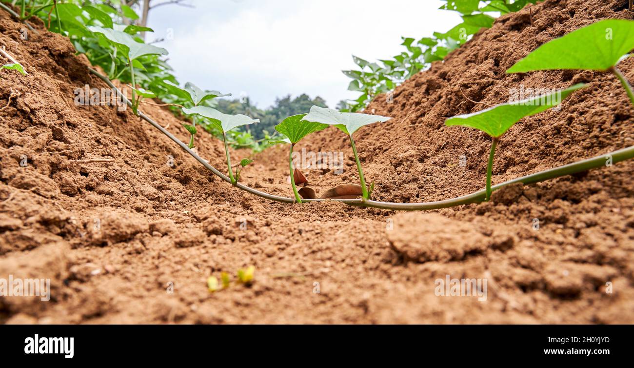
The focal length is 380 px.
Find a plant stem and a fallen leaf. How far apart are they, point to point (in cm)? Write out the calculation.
Plant stem: at (360, 170), depth: about 31.0 cm
Fallen leaf: at (343, 192), depth: about 35.3 cm
Difference in the image plane: about 2.2 cm
Depth difference = 35.3 - 31.0 = 4.3 cm
Distance = sqrt(difference in the image plane^2 + depth difference^2) = sqrt(2.2^2 + 4.3^2) = 4.8 cm
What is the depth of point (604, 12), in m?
0.36
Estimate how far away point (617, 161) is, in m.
0.24
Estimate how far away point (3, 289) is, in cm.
19.1
